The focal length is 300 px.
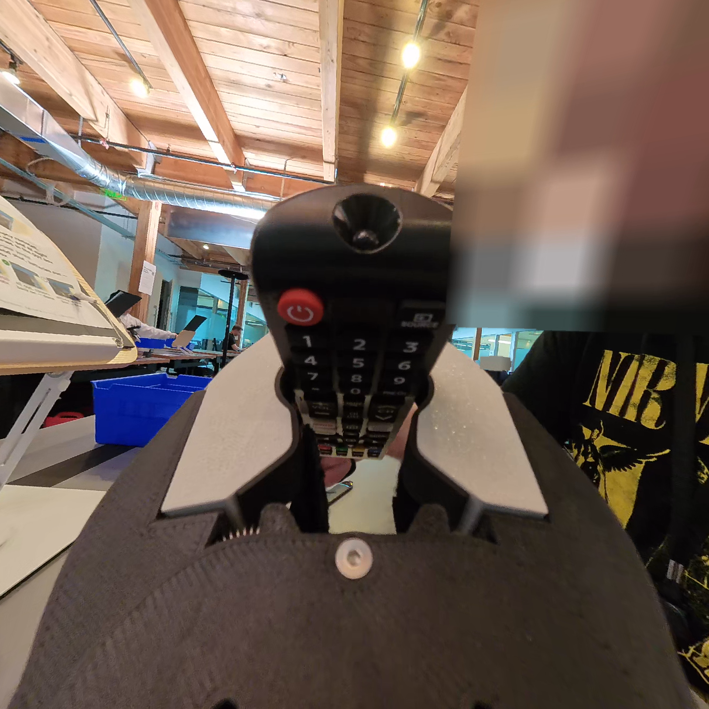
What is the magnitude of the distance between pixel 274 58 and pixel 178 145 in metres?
2.055

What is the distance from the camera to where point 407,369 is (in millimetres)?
82

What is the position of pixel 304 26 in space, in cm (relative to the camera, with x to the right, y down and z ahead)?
(-38.4, -253.1, 229.7)

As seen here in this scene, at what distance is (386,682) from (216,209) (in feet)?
15.195

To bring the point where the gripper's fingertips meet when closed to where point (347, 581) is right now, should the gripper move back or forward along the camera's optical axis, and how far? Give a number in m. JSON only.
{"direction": "back", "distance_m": 0.097}

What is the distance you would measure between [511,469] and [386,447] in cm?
7.0

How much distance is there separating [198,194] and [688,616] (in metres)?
4.705

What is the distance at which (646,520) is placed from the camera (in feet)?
0.927

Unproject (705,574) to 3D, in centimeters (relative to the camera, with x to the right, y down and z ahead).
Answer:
(27.7, 17.3, 23.5)

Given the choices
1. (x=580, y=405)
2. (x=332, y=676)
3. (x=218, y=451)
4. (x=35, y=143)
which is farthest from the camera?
(x=35, y=143)

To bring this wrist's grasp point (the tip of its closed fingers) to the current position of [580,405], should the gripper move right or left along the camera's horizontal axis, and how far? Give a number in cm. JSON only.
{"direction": "right", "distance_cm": 28.6}

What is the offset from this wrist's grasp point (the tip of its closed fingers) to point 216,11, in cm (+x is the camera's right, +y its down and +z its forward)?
(-105.7, -260.9, 213.0)

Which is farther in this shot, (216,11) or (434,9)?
(216,11)

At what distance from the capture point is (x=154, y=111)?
11.012 ft

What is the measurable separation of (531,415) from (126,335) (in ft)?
1.516

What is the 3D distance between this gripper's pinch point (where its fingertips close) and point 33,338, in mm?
264

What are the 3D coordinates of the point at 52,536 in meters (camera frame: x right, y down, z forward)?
(-0.267, 0.161, 0.263)

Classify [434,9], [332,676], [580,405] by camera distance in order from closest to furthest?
[332,676], [580,405], [434,9]

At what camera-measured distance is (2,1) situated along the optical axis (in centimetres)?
218.5

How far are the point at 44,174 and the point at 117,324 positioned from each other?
224.63 inches

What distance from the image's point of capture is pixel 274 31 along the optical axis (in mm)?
2354

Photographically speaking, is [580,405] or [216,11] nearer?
[580,405]

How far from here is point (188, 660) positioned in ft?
0.129

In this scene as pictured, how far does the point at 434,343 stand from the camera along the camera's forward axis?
0.072 metres

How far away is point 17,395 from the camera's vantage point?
1.886 meters

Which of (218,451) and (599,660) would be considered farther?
(218,451)

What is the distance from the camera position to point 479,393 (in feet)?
0.290
